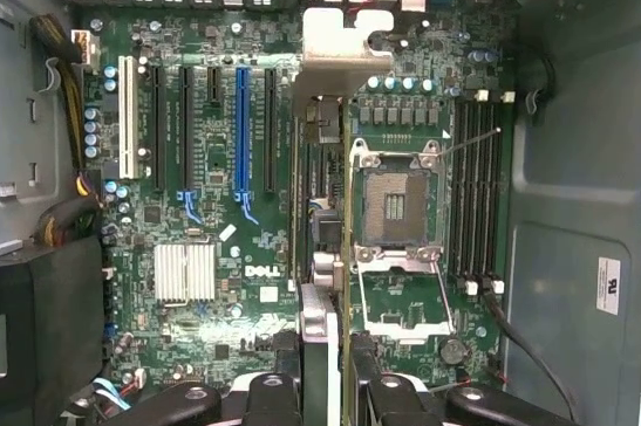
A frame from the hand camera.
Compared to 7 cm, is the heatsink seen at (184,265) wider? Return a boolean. False
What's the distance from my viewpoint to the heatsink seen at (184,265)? 13.5 in.
